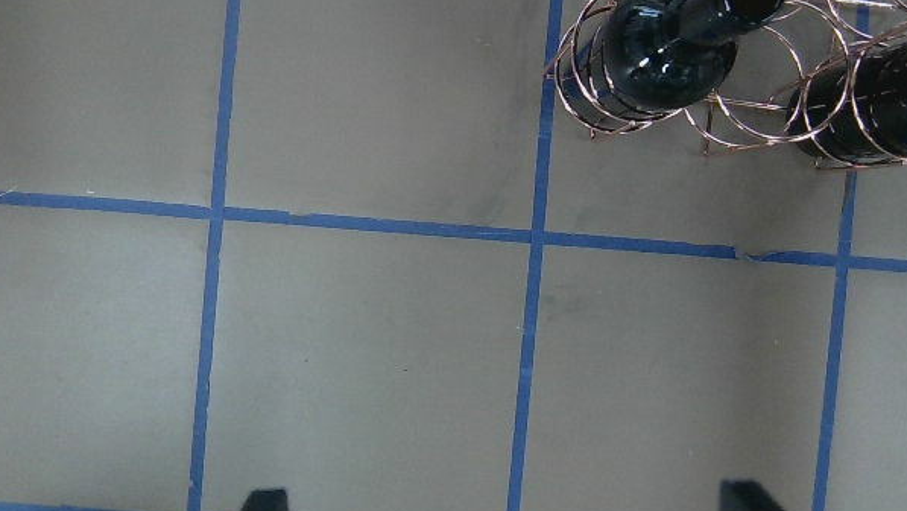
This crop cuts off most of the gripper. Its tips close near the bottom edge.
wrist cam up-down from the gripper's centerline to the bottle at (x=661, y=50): Up by 14 cm.
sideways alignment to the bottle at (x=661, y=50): Right by 10 cm.
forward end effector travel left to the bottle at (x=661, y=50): 21 cm.
